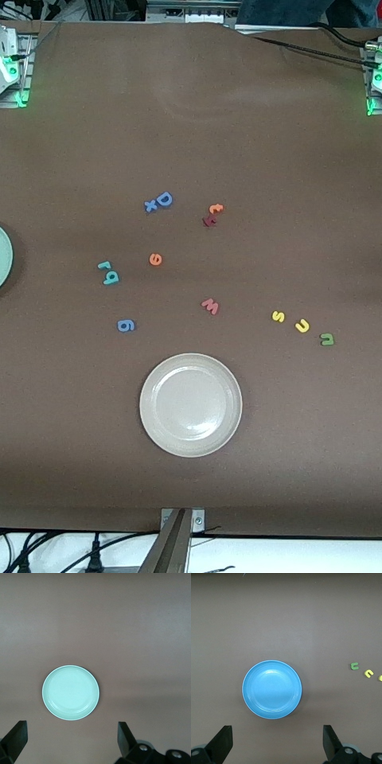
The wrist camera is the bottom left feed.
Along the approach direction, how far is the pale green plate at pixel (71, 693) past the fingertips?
38.6cm

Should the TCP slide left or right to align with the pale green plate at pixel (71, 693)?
Left

